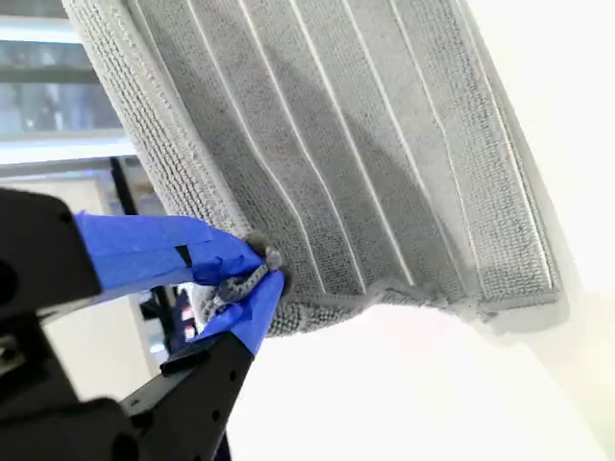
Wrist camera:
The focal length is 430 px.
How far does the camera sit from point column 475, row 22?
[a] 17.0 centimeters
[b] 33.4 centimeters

a

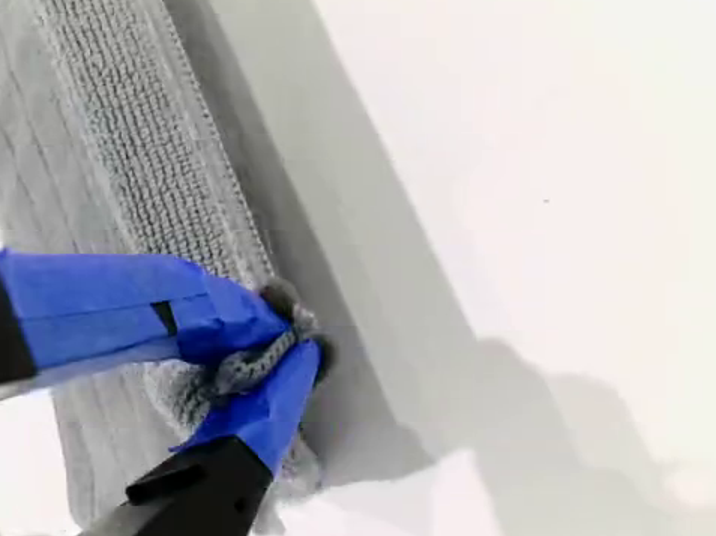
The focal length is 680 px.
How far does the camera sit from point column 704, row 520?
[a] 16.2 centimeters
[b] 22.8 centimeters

a

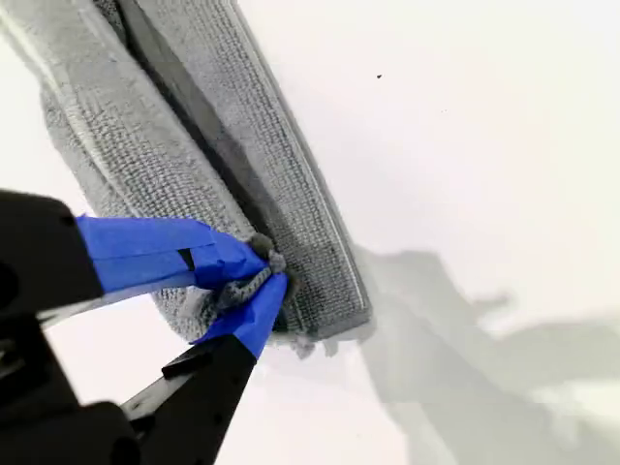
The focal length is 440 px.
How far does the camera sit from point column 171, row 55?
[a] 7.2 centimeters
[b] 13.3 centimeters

b

